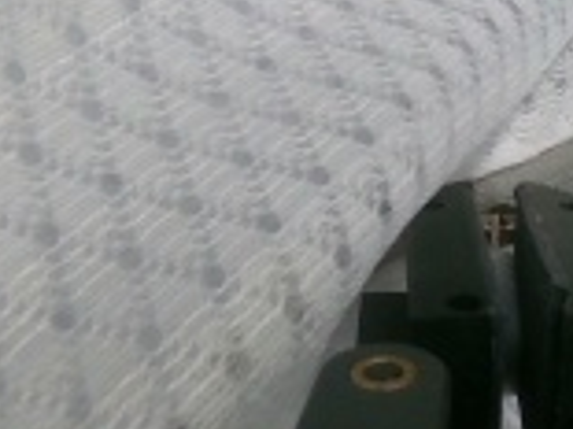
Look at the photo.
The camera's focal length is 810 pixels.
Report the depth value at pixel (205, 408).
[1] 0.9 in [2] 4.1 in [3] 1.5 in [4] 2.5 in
2

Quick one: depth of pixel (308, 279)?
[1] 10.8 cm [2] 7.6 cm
1

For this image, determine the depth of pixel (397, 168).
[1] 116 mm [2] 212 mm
1

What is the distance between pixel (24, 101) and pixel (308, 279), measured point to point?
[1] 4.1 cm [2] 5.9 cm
1

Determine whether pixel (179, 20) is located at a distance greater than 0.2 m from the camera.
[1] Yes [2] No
2

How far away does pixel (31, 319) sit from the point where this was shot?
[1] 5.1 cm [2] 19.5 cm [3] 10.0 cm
3

